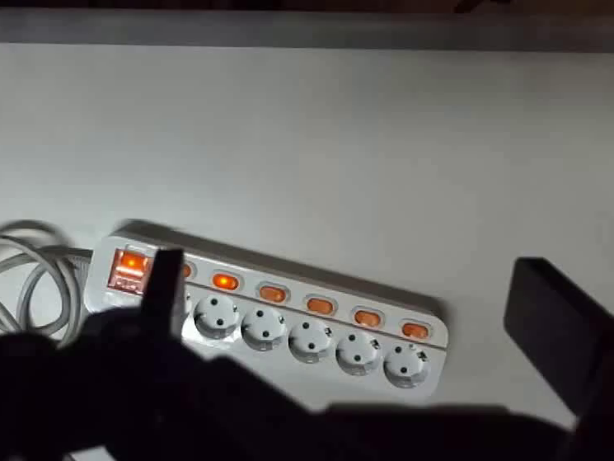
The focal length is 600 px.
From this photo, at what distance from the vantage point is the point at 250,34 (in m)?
0.54

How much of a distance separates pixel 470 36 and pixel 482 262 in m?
0.20

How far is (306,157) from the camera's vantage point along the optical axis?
0.55 metres

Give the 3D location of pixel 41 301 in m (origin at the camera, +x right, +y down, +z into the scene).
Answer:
(-0.247, 0.066, 0.542)

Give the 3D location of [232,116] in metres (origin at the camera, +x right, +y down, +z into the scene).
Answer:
(-0.068, -0.103, 0.541)

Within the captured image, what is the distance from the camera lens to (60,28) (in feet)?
1.72

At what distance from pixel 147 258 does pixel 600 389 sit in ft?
1.47

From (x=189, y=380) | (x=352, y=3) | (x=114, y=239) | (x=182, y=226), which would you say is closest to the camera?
(x=189, y=380)

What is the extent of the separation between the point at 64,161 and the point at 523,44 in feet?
1.40

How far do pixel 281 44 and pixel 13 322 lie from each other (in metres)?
0.35

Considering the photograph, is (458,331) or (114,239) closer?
(114,239)

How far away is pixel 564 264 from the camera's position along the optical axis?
0.58 meters

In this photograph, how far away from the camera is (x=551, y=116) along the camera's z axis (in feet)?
1.86

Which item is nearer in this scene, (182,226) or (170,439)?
(170,439)

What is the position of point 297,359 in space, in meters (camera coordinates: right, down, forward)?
(-0.010, 0.111, 0.530)

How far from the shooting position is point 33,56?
0.52m

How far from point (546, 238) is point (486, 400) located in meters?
0.16

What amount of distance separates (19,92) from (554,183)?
491 millimetres

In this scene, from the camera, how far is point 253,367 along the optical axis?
562 millimetres

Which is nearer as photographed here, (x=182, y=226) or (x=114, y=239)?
(x=114, y=239)

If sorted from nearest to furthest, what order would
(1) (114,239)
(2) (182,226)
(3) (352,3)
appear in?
(1) (114,239)
(2) (182,226)
(3) (352,3)

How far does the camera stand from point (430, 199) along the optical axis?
0.56 m

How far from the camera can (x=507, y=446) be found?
0.310ft
